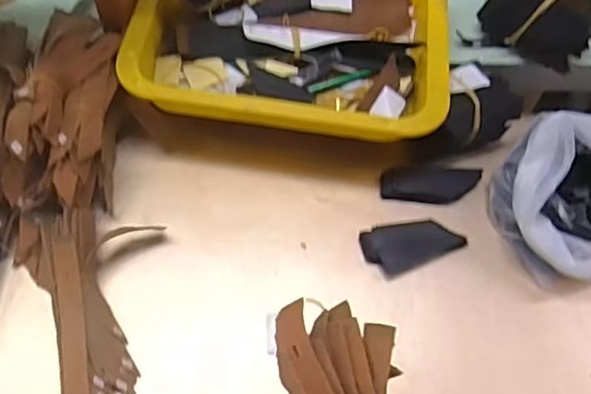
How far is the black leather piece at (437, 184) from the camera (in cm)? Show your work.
Endpoints: (379, 178), (476, 186)
Real size ≈ 7.8 cm
Size in the image = √((476 − 379)² + (186 − 178)²) = 97 px
Focal length ≈ 590 px
Distance from the camera = focal length × real size ÷ size in the image = 590 × 7.8 ÷ 97 = 47.4 cm
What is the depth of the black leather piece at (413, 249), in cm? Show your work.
Endpoints: (364, 259), (446, 227)
Real size ≈ 6.9 cm
Size in the image = √((446 − 364)² + (259 − 227)²) = 88 px
Distance from the camera = focal length × real size ÷ size in the image = 590 × 6.9 ÷ 88 = 46.3 cm
